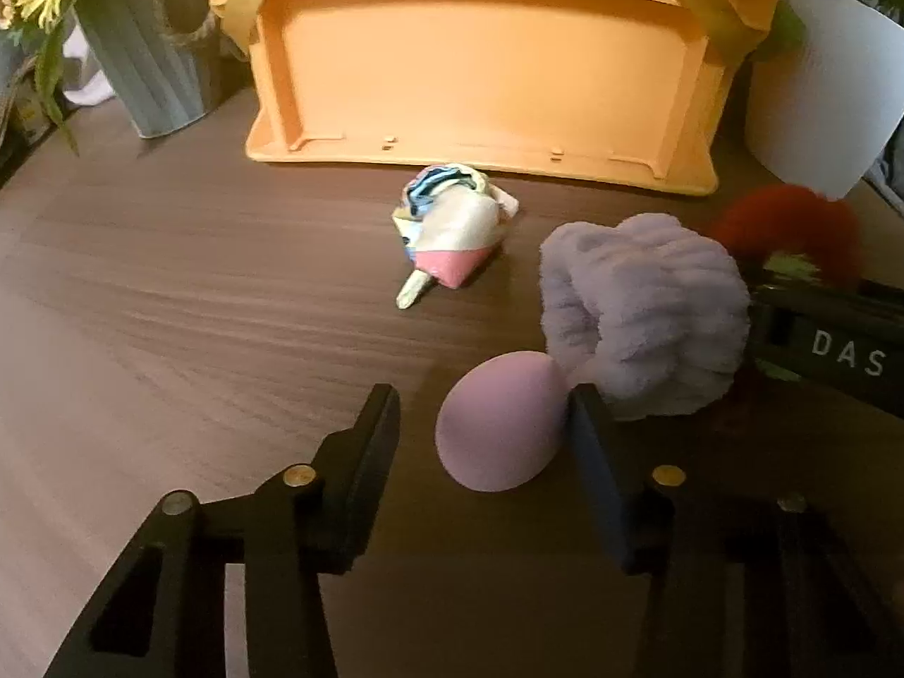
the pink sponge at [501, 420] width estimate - 3.6 centimetres
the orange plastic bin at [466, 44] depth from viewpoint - 18.6 centimetres
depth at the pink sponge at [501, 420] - 11.1 centimetres
